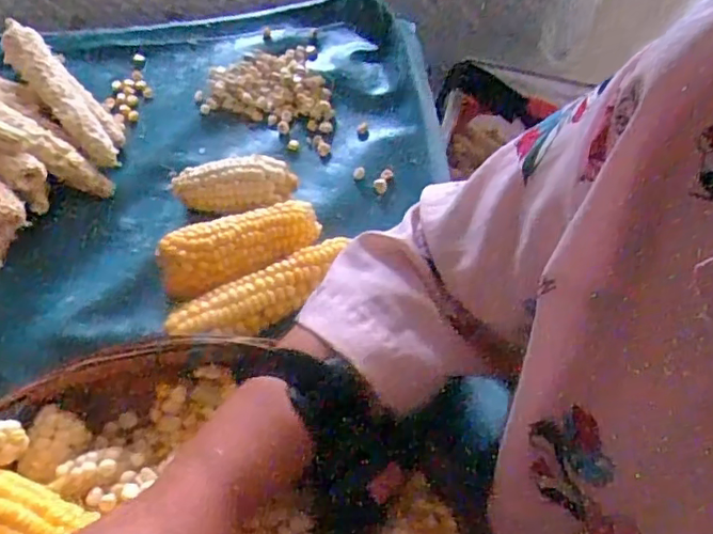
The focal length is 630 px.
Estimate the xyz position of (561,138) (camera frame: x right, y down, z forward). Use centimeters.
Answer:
(9.8, -6.1, 30.2)

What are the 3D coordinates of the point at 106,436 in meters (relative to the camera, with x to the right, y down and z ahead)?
(-0.167, 0.113, 0.423)

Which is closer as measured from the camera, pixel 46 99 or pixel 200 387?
pixel 200 387

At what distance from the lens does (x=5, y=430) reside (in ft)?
1.244

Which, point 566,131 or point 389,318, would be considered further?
point 389,318

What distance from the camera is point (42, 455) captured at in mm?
394

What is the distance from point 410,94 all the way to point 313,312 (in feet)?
1.048

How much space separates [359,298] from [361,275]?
0.054ft

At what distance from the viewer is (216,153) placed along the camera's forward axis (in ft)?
1.887

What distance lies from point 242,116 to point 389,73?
145mm

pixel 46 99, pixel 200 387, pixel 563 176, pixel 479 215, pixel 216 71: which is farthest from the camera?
pixel 216 71

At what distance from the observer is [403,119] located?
581 mm

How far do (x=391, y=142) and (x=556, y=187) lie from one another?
0.293 m

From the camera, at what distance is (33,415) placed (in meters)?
0.401

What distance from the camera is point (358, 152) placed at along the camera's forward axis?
565 mm

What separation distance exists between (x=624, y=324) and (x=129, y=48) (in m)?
0.557

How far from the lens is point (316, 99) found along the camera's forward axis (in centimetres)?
59.1

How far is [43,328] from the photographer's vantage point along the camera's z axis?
1.577ft

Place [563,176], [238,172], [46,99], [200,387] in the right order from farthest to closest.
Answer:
[46,99] → [238,172] → [200,387] → [563,176]

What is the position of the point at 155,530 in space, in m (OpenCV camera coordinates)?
(-0.086, 0.113, 0.272)

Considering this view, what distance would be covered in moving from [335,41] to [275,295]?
11.91 inches

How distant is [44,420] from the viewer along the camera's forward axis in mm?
400
